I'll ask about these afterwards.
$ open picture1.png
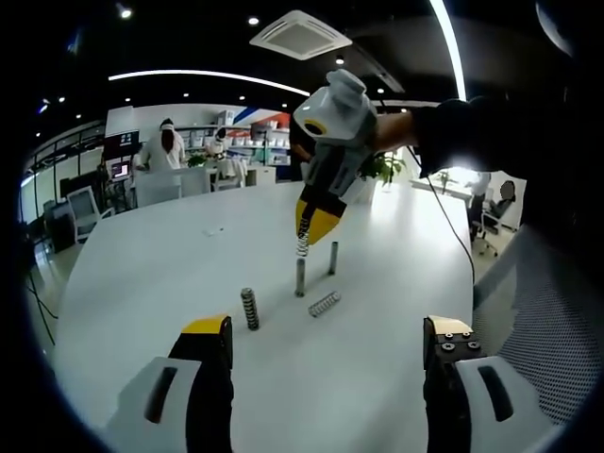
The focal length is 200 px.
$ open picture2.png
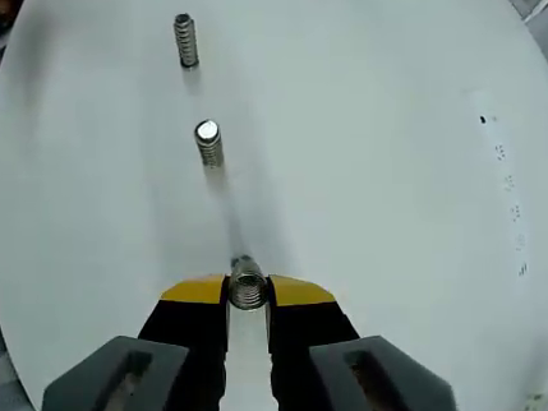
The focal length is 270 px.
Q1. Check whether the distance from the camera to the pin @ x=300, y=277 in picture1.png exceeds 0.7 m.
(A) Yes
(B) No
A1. (B)

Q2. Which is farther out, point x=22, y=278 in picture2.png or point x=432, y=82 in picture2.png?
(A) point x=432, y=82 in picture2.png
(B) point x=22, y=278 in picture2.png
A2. (A)

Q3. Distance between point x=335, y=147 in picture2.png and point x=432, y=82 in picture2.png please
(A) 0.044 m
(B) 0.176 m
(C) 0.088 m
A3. (B)

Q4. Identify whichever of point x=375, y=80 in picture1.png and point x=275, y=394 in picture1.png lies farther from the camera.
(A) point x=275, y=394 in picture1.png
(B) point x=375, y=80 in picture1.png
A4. (B)

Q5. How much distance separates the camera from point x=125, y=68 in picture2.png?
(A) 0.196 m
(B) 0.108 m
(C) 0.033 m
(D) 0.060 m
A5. (A)

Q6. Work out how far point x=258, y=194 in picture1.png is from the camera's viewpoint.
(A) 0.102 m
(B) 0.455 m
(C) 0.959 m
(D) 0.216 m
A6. (C)

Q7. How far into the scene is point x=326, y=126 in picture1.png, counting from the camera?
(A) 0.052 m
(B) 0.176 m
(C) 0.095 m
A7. (B)

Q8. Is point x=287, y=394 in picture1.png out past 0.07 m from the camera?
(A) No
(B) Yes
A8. (B)

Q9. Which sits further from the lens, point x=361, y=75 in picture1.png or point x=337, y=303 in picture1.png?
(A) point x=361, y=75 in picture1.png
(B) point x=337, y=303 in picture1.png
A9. (A)

